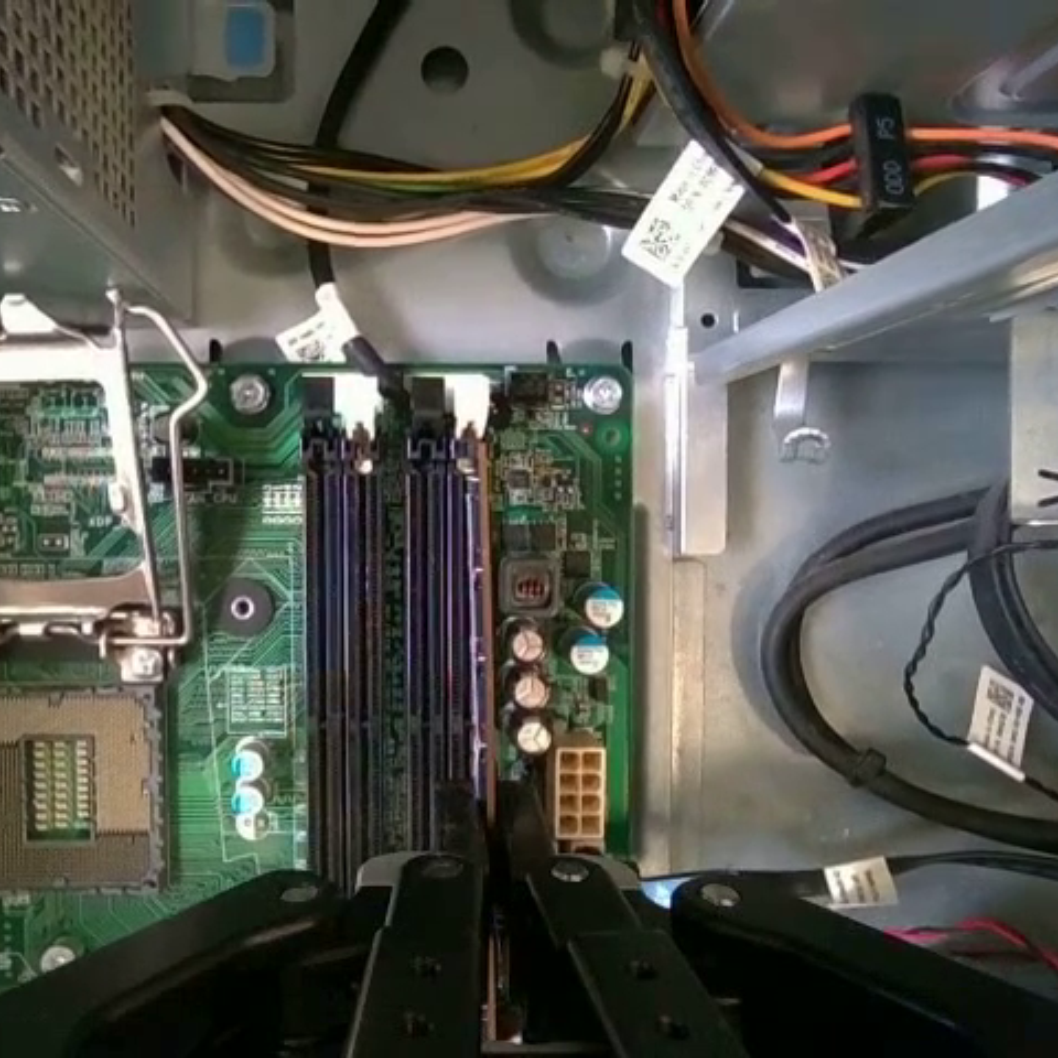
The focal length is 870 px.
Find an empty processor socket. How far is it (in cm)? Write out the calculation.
Position in the image: (54, 783)
Endpoints: (60, 693), (60, 887)
Size in the image = 887 - 693 = 194 px
Real size: about 4.0 cm
Depth = focal length * real size / size in the image = 870 * 4.0 / 194 = 17.9 cm
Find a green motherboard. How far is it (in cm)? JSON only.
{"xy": [230, 686], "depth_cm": 18.0}
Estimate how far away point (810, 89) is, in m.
0.16
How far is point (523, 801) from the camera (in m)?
0.16
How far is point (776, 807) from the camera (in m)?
0.20
